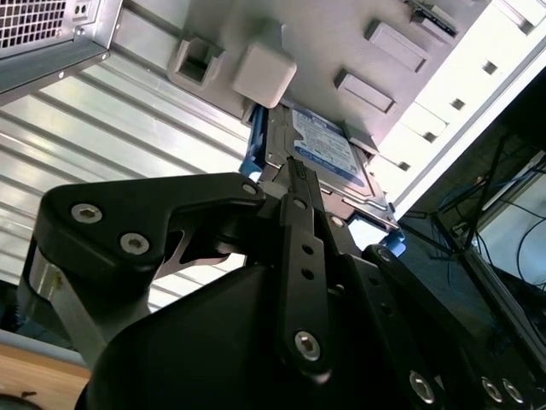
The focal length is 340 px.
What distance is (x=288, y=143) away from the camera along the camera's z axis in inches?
8.99

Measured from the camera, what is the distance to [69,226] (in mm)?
72

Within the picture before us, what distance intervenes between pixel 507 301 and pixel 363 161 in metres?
1.05

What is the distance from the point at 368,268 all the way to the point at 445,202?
1400 mm

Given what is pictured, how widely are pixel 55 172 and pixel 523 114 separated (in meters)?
1.30

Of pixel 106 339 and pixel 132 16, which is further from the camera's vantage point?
pixel 132 16

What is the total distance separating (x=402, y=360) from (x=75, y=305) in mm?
71

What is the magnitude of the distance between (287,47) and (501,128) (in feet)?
3.86

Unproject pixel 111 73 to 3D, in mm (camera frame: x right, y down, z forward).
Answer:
(-152, -121, 317)

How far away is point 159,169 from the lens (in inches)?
14.66

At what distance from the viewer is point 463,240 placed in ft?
3.72

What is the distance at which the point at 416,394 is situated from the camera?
0.06 m

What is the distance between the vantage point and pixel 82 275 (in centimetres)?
7.4

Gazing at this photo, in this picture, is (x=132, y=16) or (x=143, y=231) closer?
(x=143, y=231)

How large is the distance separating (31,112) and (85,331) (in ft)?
1.17

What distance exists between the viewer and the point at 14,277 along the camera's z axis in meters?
0.46

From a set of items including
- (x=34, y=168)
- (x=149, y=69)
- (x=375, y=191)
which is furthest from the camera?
(x=34, y=168)

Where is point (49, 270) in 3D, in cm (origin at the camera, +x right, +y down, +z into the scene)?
(-5.2, 1.6, 7.8)

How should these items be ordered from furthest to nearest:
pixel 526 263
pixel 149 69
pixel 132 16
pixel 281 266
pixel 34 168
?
pixel 526 263
pixel 34 168
pixel 149 69
pixel 132 16
pixel 281 266

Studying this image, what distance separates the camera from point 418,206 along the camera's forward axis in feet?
4.43

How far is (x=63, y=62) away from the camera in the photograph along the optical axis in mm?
237

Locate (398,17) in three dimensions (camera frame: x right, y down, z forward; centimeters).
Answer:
(10.6, -15.5, 28.1)
